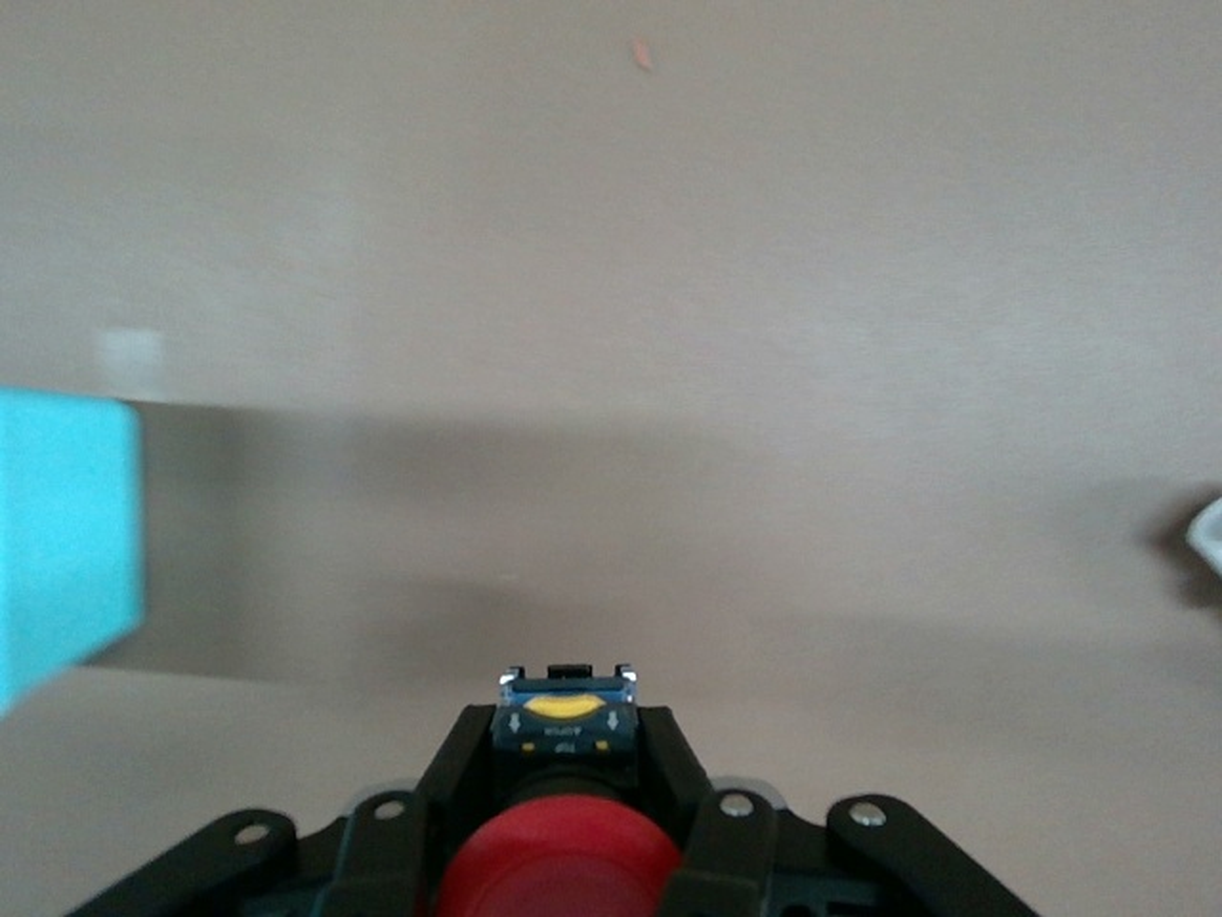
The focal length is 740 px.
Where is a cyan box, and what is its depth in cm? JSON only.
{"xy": [60, 545], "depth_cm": 25.7}
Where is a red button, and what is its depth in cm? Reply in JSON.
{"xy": [558, 870], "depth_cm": 10.5}
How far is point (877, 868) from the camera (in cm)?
9.8
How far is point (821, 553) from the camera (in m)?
0.277
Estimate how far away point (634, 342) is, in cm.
27.5
